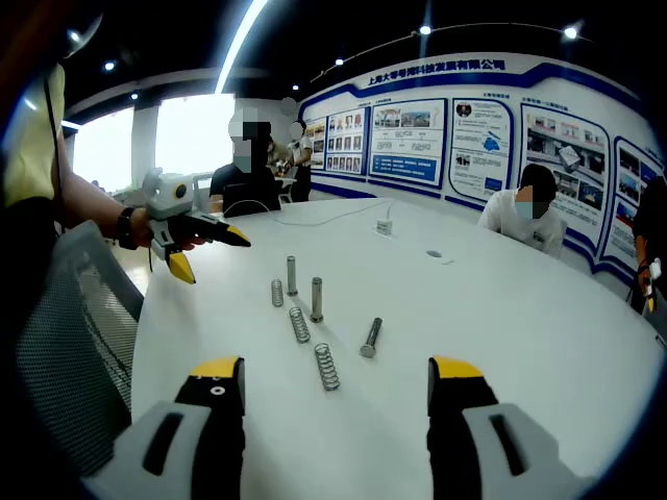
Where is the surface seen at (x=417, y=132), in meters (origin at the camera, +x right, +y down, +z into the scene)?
(0.927, -1.447, 2.137)

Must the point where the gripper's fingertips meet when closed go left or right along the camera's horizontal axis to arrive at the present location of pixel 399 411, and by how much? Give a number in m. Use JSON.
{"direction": "right", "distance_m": 0.051}

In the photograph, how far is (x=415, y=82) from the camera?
74.68 inches

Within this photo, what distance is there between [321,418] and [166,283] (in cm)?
34.1

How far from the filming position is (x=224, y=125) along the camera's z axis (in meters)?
3.46

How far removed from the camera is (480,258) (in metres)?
0.50

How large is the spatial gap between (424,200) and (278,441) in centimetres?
260.5

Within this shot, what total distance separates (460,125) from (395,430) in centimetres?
244.9

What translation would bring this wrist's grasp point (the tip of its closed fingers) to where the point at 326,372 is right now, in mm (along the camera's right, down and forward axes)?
(-14, 50, 68)

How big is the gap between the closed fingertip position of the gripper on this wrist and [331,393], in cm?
7.8

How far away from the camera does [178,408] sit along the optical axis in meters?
0.07

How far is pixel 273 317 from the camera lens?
0.873ft

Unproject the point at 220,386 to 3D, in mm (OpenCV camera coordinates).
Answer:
(-67, 74, 97)

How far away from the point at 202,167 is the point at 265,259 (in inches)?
174.94

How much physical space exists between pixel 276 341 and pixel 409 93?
290.9 cm

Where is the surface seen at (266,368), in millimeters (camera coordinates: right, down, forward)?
(-71, 110, 191)

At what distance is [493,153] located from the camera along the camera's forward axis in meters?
1.50

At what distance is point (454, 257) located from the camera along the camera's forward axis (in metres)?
0.49

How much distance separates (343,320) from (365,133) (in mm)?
3203

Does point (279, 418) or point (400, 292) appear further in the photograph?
point (400, 292)

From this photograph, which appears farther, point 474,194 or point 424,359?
point 474,194

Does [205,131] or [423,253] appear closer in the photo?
[423,253]

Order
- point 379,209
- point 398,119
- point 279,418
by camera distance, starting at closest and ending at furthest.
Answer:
1. point 279,418
2. point 379,209
3. point 398,119

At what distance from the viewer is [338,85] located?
298.2 centimetres

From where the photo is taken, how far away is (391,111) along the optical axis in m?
2.33

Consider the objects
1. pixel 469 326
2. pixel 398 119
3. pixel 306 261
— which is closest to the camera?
pixel 469 326

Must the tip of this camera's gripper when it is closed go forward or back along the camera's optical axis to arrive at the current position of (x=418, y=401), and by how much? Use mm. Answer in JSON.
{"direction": "forward", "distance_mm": 36}
